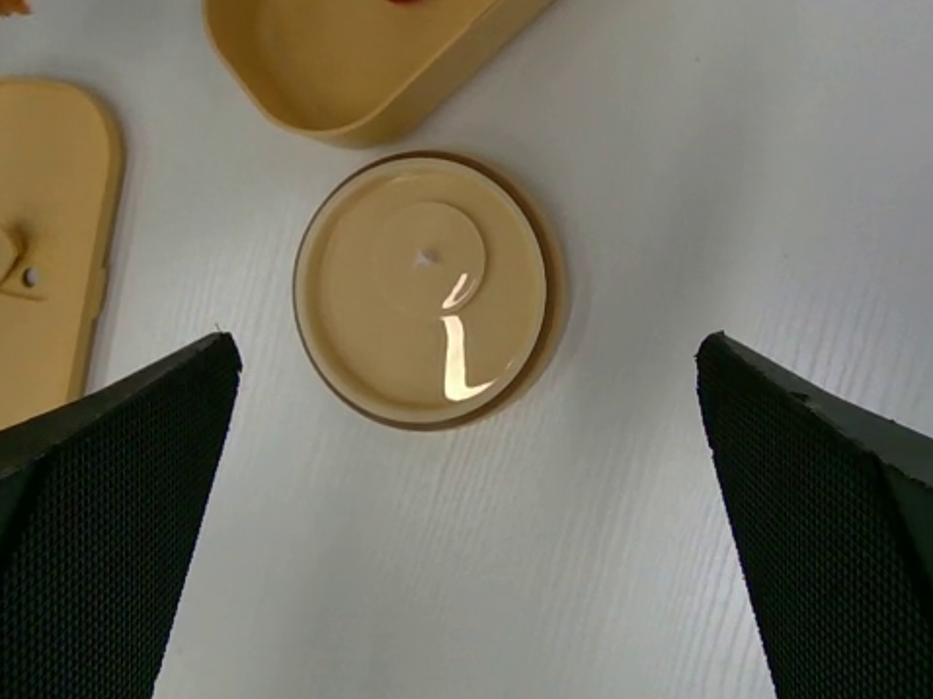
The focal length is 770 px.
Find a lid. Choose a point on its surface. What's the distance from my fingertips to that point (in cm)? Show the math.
Where the fingertips would meet: pixel (462, 349), depth ≈ 14.9 cm
Lid: pixel (428, 266), depth ≈ 30.4 cm
Forward = object depth − fingertip depth = 30.4 − 14.9 = 15.5 cm
Right of the fingertips ≈ -1.8 cm
Down from the fingertips ≈ -1.2 cm
Total distance = √(forward² + right² + down²) = √(15.5² + (-1.8)² + (-1.2)²) = 15.7 cm
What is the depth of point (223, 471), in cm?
33.2
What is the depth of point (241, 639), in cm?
32.5
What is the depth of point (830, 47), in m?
0.28
